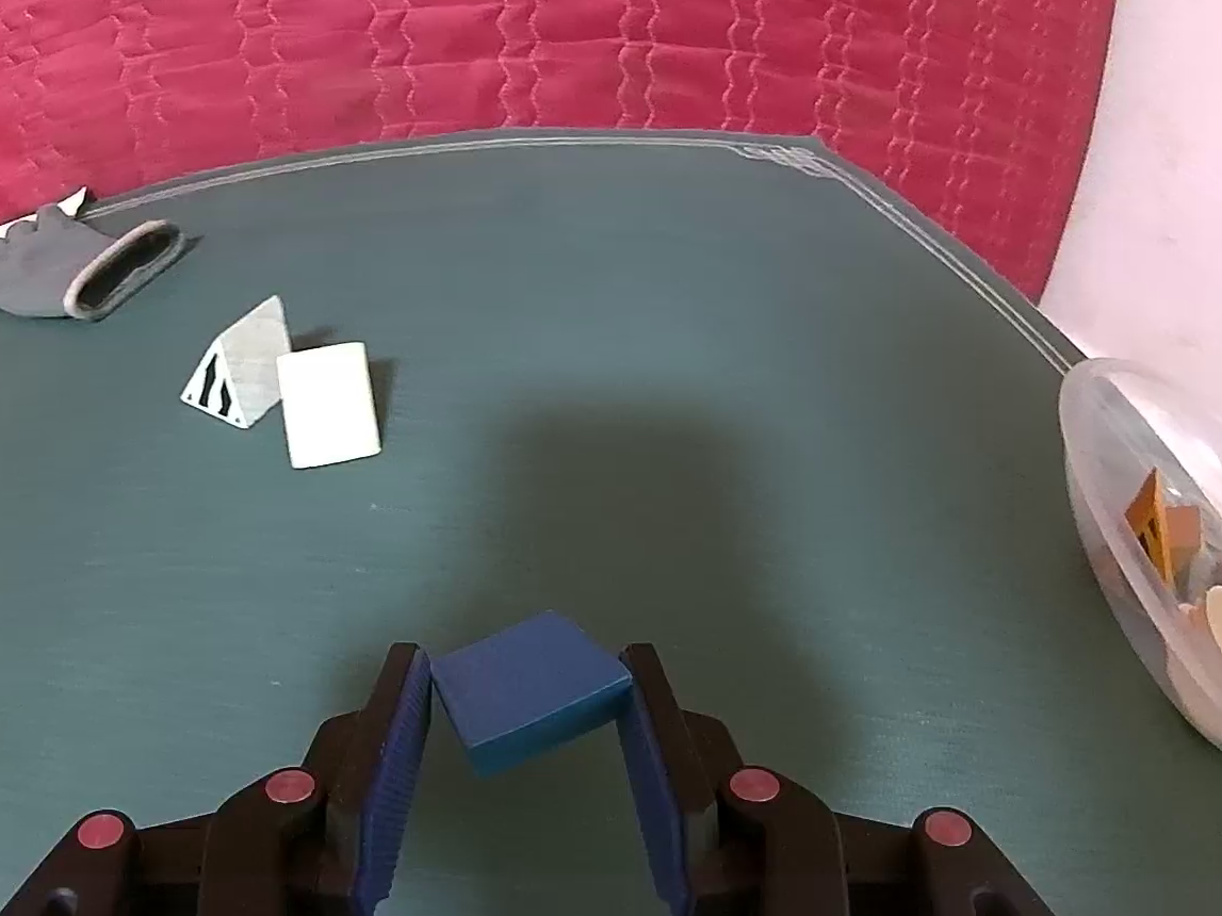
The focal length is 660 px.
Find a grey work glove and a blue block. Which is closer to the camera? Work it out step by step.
Grey work glove: pixel (47, 267), depth ≈ 29.6 cm
Blue block: pixel (533, 685), depth ≈ 11.0 cm
Depths: 11.0 < 29.6
Closer: blue block
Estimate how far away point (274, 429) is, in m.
0.224
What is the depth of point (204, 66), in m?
0.378
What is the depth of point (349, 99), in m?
0.431
